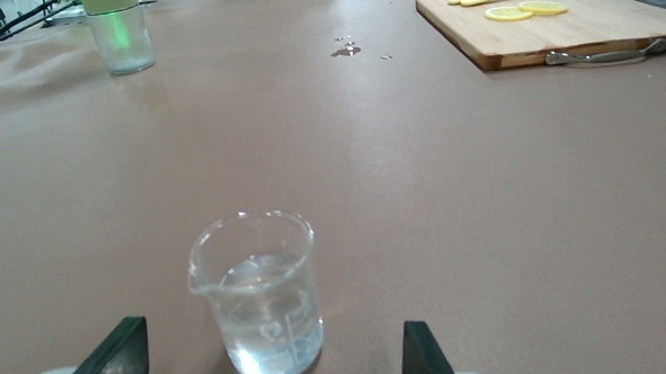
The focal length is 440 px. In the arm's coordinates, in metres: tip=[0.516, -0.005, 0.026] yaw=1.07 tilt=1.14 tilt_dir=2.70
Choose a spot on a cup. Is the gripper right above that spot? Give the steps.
Cup: at (257, 295)
Going straight down, the gripper lands at: (279, 329)
Offset right in the image ~ -0.005 m
Offset up in the image ~ 0.002 m
Image right, in the arm's axes = (cos(yaw), sin(yaw)) = (cos(1.07), sin(1.07)) = (0.480, 0.877)
Image up, in the arm's axes = (-sin(yaw), cos(yaw)) = (-0.877, 0.480)
Move = offset right * image right + offset up * image up = -0.005 * (0.480, 0.877) + 0.002 * (-0.877, 0.480) = (-0.004, -0.003) m
New position = tip + move = (0.516, -0.005) + (-0.004, -0.003) = (0.512, -0.008) m
Distance to move = sqrt((-0.004)**2 + (-0.003)**2) = 0.005 m
Lined up (within 0.02 m)? 0.005 < 0.02, so yes
